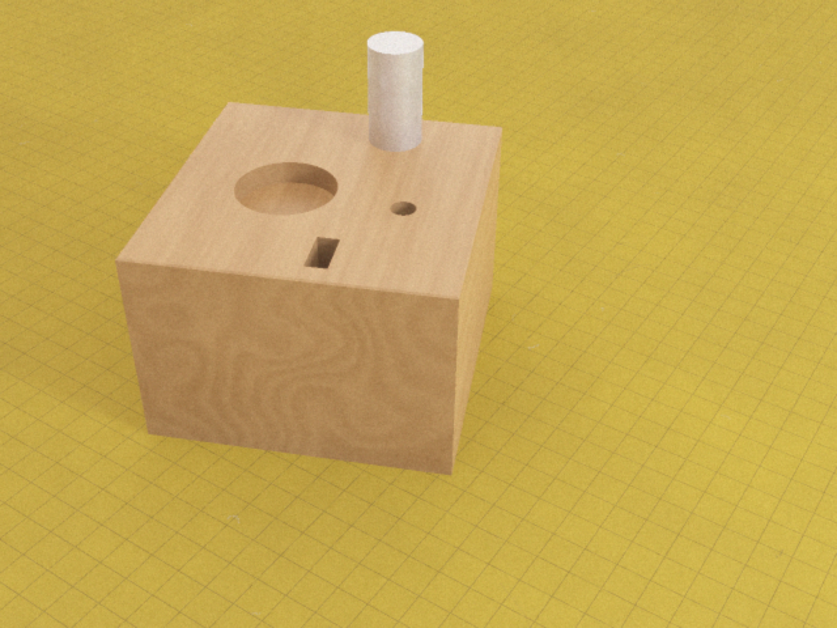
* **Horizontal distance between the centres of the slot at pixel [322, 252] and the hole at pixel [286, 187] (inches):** 1.3
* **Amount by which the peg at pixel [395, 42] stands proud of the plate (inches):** 1.2
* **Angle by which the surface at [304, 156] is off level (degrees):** 1
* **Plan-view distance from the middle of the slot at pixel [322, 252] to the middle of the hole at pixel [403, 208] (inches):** 1.1
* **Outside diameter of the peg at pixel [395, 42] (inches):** 0.6
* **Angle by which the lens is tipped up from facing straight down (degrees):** 53
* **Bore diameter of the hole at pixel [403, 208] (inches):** 0.3
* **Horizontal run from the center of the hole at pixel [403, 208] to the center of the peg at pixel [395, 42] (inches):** 1.5
